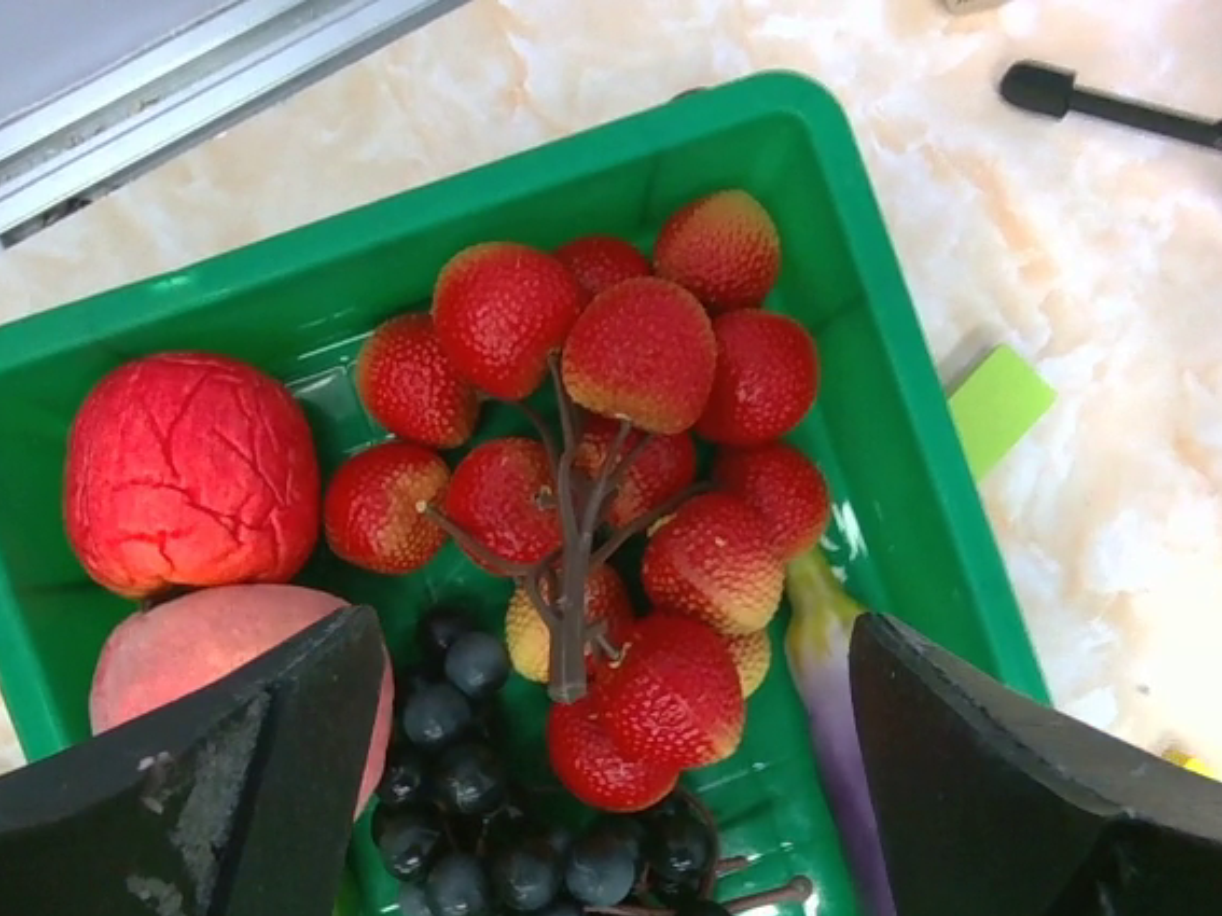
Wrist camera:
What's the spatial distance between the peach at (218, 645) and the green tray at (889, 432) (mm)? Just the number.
179
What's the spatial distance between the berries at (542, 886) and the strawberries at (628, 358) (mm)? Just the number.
134
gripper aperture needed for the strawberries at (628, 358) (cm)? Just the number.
3.7
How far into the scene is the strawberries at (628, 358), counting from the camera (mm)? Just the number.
222
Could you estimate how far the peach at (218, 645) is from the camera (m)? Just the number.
0.218
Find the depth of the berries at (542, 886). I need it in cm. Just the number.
23.6
